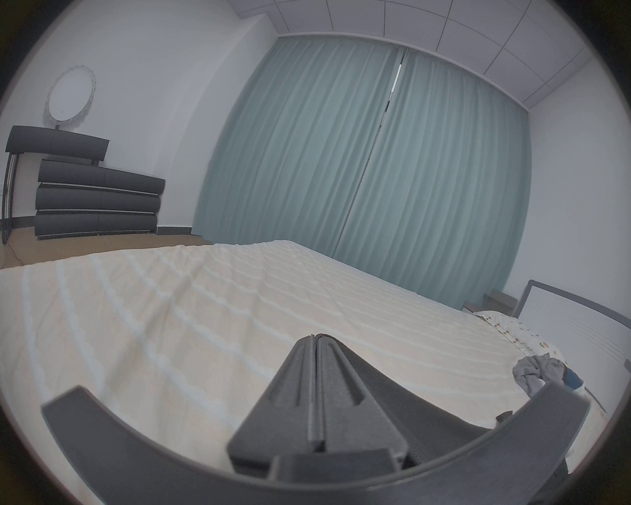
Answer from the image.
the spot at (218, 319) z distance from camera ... 0.8 feet
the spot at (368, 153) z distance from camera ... 4.1 feet
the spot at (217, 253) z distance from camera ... 1.6 feet
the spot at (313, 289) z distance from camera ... 1.6 feet
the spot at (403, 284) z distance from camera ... 4.3 feet
